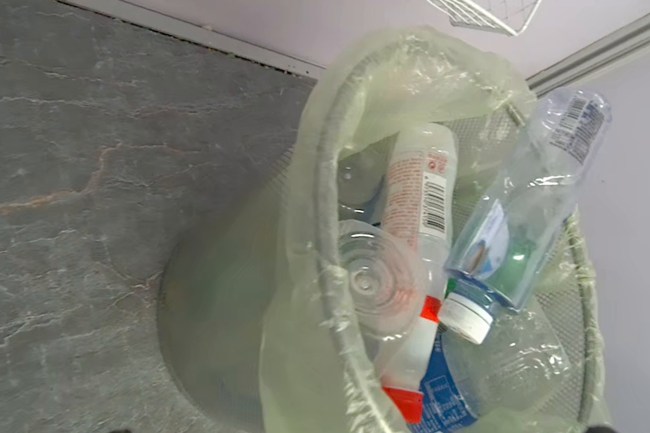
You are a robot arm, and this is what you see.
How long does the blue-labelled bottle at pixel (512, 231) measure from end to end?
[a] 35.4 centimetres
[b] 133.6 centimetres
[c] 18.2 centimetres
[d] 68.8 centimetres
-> [c]
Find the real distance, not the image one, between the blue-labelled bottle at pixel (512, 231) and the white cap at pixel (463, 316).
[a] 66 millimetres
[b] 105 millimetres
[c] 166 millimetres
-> [a]
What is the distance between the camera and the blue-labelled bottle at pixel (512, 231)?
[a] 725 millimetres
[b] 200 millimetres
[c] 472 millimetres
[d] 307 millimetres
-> [d]
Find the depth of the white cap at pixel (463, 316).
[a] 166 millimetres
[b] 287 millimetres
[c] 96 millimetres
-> [b]
